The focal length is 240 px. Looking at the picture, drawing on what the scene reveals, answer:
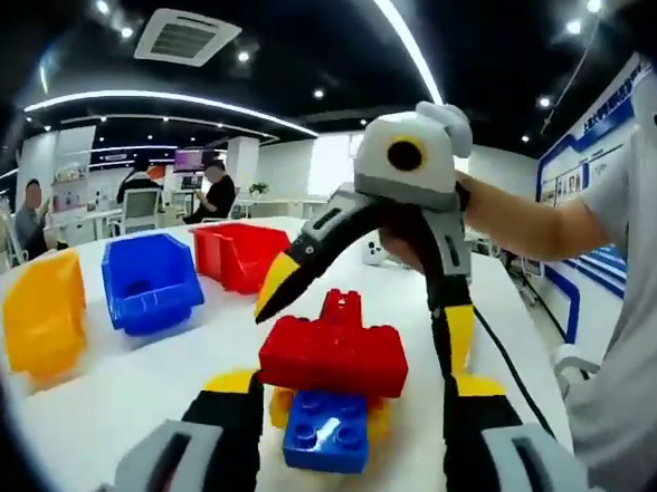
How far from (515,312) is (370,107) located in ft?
14.765

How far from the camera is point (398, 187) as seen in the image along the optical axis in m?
0.165

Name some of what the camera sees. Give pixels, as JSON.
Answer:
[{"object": "white table", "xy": [117, 393]}, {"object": "long light strip", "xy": [402, 36]}, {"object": "yellow bin", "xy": [41, 315]}, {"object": "blue-framed board", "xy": [592, 158]}, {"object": "square air vent", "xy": [187, 36]}, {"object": "white pillar", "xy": [246, 164]}]

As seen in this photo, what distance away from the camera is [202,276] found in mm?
364

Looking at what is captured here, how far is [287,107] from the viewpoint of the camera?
4.006 meters

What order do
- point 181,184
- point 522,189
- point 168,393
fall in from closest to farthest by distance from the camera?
point 168,393 < point 181,184 < point 522,189

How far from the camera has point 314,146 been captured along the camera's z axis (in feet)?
17.770

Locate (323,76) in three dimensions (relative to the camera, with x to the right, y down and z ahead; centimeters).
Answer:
(-13.2, -255.2, 285.8)

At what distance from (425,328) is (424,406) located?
0.131m

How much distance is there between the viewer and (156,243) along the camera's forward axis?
0.301m

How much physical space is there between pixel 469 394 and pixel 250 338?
20.6cm

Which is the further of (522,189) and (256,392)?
(522,189)

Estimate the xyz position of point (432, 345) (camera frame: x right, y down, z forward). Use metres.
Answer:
(0.114, 0.108, 0.223)

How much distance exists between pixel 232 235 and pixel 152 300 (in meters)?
0.251

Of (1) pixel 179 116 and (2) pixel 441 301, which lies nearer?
(2) pixel 441 301

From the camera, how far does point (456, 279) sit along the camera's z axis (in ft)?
0.440

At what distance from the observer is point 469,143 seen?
0.472ft

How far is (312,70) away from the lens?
2696mm
